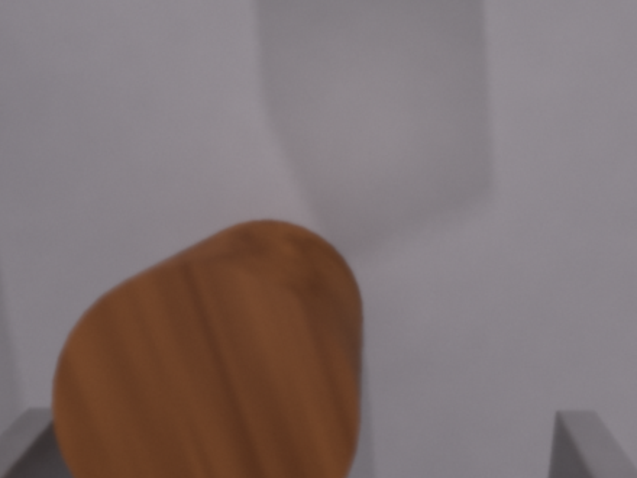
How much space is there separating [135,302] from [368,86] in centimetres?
5.9

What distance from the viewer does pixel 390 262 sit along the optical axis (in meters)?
0.103

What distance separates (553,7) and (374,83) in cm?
3.5

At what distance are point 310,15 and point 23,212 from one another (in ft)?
0.230

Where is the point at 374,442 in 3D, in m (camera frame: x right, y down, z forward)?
(0.012, 0.043, 0.110)

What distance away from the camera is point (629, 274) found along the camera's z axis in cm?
9.9

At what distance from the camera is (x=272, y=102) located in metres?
0.100

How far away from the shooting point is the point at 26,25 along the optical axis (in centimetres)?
10.3

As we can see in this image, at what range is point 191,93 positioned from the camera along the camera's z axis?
102mm

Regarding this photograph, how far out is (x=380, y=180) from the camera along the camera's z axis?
101 mm

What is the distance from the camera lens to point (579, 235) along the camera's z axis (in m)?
0.099

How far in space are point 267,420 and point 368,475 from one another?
0.057m

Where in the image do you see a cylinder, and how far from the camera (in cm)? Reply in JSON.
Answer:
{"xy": [217, 370], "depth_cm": 6.5}

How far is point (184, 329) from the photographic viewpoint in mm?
64

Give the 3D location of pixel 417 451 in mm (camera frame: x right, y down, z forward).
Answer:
(21, 45, 109)
